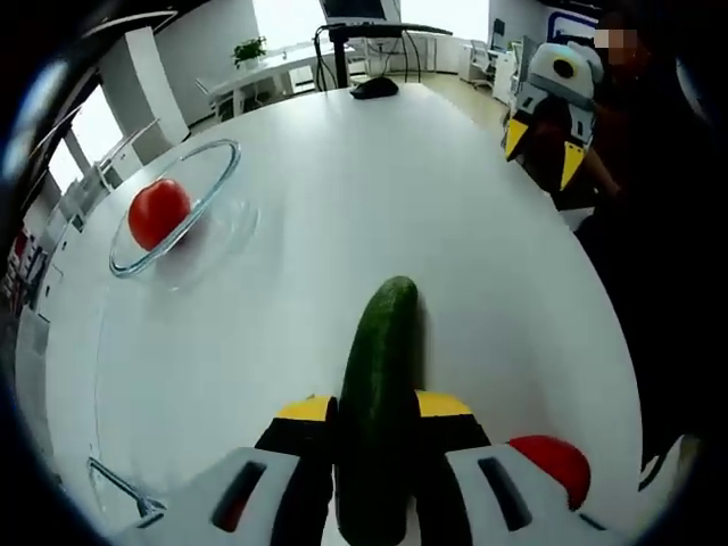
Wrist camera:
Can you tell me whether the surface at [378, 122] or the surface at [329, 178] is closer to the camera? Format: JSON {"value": "surface at [329, 178]"}
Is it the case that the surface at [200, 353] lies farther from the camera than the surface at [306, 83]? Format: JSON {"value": false}
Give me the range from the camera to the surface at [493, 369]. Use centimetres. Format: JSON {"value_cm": 12.6}
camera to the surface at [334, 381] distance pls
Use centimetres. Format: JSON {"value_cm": 13.0}
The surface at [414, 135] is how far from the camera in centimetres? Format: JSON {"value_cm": 26.7}
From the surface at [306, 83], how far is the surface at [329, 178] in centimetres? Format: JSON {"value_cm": 414.2}
